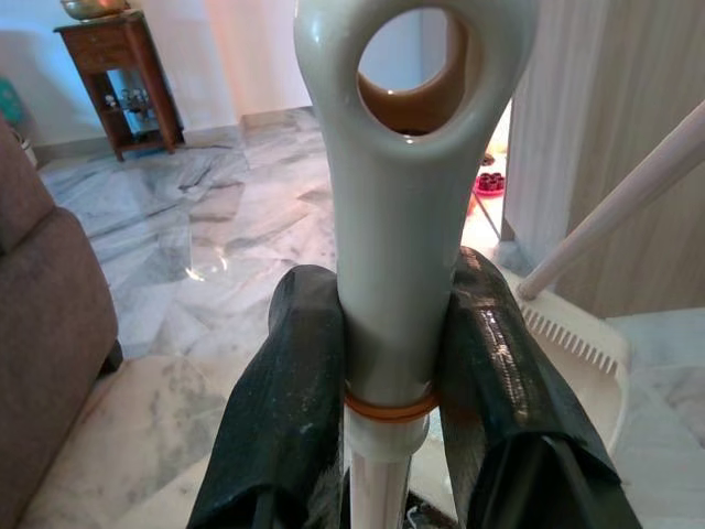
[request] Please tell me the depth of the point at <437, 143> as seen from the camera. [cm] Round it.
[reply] 6 cm
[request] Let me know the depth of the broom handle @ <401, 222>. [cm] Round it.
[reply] 7 cm
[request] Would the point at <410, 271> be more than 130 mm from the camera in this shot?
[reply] no
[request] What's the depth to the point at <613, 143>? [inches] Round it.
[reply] 32 in
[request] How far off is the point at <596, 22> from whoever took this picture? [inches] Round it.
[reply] 29 in
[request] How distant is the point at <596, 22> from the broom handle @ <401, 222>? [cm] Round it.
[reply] 88 cm
